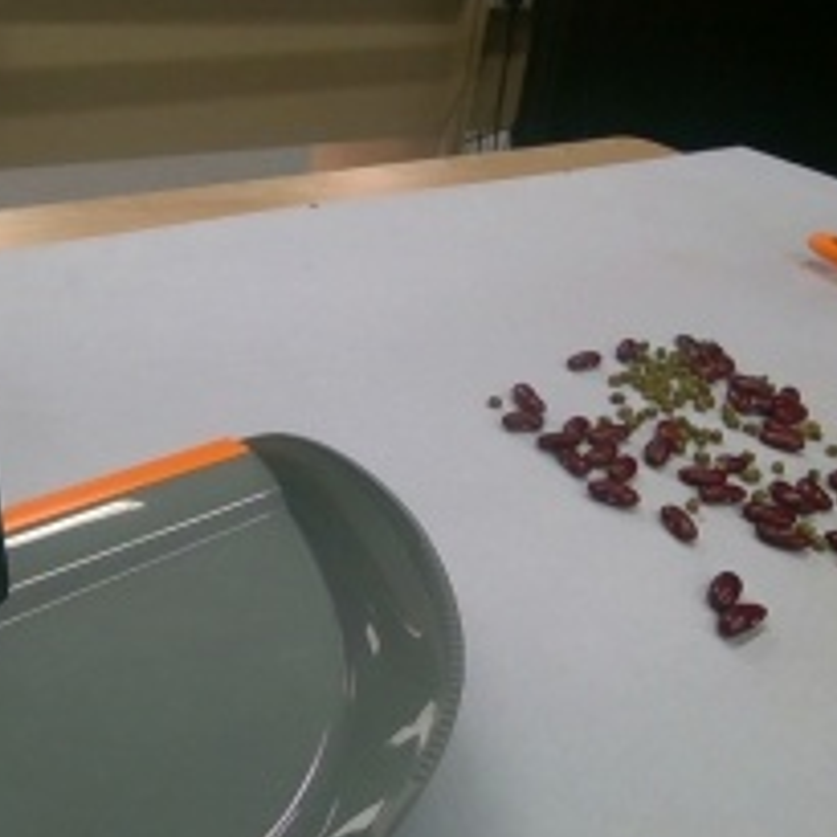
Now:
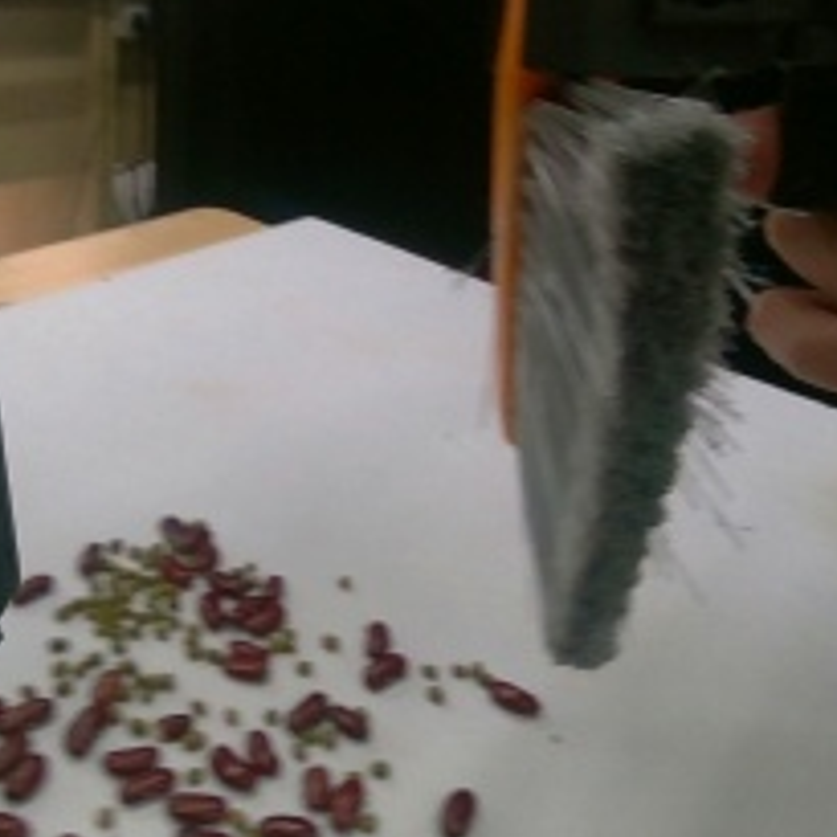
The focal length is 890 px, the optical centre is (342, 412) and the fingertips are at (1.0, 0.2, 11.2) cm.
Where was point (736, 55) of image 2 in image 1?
out of view
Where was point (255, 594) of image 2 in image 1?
[775, 395]
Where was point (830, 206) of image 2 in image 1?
out of view
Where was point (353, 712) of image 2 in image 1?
out of view
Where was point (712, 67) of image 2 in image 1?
out of view
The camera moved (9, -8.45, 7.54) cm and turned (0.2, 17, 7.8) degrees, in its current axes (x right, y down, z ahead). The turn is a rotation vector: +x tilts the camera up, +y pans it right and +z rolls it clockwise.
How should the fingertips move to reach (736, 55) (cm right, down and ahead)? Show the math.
Same point in image 1: out of view, so can't triangulate
Estimated depth ≈ 14.5 cm
Right of the camera = (x - centre x) · depth / focal length = (736 - 342) · 14.5 / 890 = 6.4 cm
Down from the camera = (y - centre y) · depth / focal length = (55 - 412) · 14.5 / 890 = -5.8 cm
From the fingertips = (right, down, depth) - fingertips = (6.4, -5.8, 14.5) - (1.0, 0.2, 11.2) = (5.4, -6.0, 3.3) cm
Would closing now pinch that exact spot? no
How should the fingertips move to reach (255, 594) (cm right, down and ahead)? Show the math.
Same point in image 1: (775, 395)
Lens distortion: small
Corrected for the turn = (775, 395) rotated by (-0.2, -17, -7.8) degrees = (477, 363)
Disparity in y = 363 - 594 = -231 px
Pixels from centre = 363 - 412 = -49 px
Depth = (focal length · move down - pixels from centre · move ahead) / disparity = (890 · (-8.45) - (-49) · 7.54) / (-231) = (-7520.5 - (-369.46)) / (-231) = -7151.04 / (-231) = 31.0 cm
Right of the camera = (x - centre x) · depth / focal length = (255 - 342) · 31.0 / 890 = -3.0 cm
Down from the camera = (y - centre y) · depth / focal length = (594 - 412) · 31.0 / 890 = 6.3 cm
From the fingertips = (right, down, depth) - fingertips = (-3.0, 6.3, 31.0) - (1.0, 0.2, 11.2) = (-4.0, 6.1, 19.8) cm
Would closing now pinch that exact spot? no
